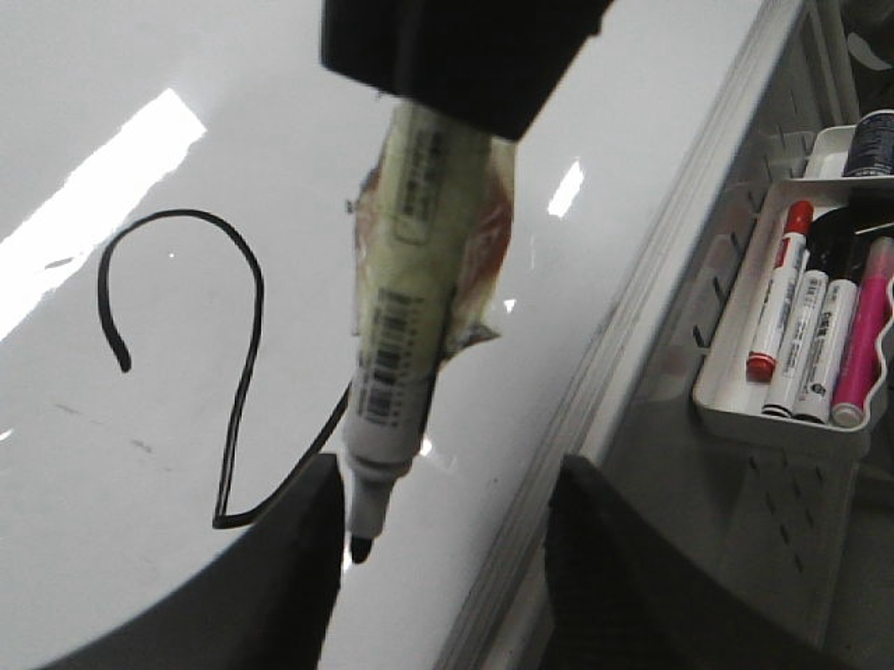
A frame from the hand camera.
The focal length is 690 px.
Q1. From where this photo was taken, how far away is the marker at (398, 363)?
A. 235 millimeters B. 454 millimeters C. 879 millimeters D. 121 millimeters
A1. D. 121 millimeters

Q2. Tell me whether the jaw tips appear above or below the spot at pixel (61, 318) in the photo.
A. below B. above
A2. A. below

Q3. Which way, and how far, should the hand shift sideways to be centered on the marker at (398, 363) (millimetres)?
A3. Left 8 millimeters

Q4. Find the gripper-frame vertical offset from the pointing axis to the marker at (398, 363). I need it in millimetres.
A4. Up 20 millimeters

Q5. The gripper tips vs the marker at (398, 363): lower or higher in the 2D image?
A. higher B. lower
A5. B. lower

